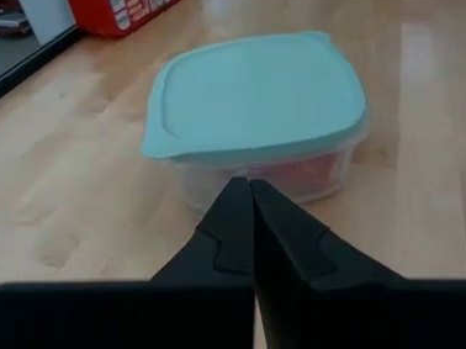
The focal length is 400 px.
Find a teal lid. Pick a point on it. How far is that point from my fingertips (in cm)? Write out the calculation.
Where the fingertips would meet: at (251, 200), depth ≈ 11.0 cm
Teal lid: at (255, 96), depth ≈ 29.5 cm
Ahead = object depth − fingertip depth = 29.5 − 11.0 = 18.5 cm
Right of the fingertips ≈ 2.0 cm
Down from the fingertips ≈ -4.4 cm
Straight-line distance = √(ahead² + right² + down²) = √(18.5² + 2.0² + (-4.4)²) = 19.1 cm
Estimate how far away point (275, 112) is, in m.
0.28
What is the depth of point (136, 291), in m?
0.04
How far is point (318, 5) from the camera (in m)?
0.61
